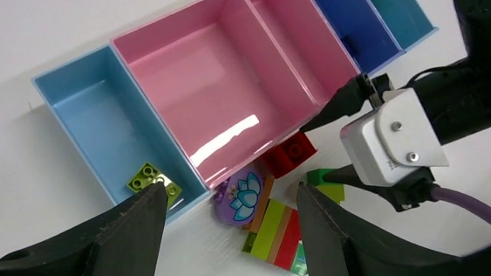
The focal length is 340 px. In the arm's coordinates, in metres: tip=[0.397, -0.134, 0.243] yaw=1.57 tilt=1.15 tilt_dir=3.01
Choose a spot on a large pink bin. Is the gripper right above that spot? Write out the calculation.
Large pink bin: pixel (225, 87)
Going straight down, the gripper lands at: (179, 221)
Offset right in the picture ≈ 0.048 m
Offset up in the picture ≈ 0.157 m
Picture right, in the arm's axes = (cos(yaw), sin(yaw)) = (cos(1.57), sin(1.57)) = (0.001, 1.000)
Picture up, in the arm's axes = (-sin(yaw), cos(yaw)) = (-1.000, 0.001)
Move = offset right * picture right + offset up * picture up = 0.048 * (0.001, 1.000) + 0.157 * (-1.000, 0.001) = (-0.157, 0.048) m
Goal = tip + move = (0.397, -0.134) + (-0.157, 0.048) = (0.240, -0.086) m
Length of the move = sqrt((-0.157)^2 + 0.048^2) = 0.164 m
Lined up (within 0.02 m)? 0.164 >= 0.02, so no
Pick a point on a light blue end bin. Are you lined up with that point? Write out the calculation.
Light blue end bin: pixel (95, 122)
Going straight down, the gripper lands at: (179, 221)
Offset right in the picture ≈ -0.092 m
Offset up in the picture ≈ 0.101 m
Picture right, in the arm's axes = (cos(yaw), sin(yaw)) = (cos(1.57), sin(1.57)) = (0.001, 1.000)
Picture up, in the arm's axes = (-sin(yaw), cos(yaw)) = (-1.000, 0.001)
Move = offset right * picture right + offset up * picture up = -0.092 * (0.001, 1.000) + 0.101 * (-1.000, 0.001) = (-0.101, -0.092) m
Goal = tip + move = (0.397, -0.134) + (-0.101, -0.092) = (0.296, -0.226) m
Length of the move = sqrt((-0.101)^2 + (-0.092)^2) = 0.137 m
Lined up (within 0.02 m)? 0.137 >= 0.02, so no
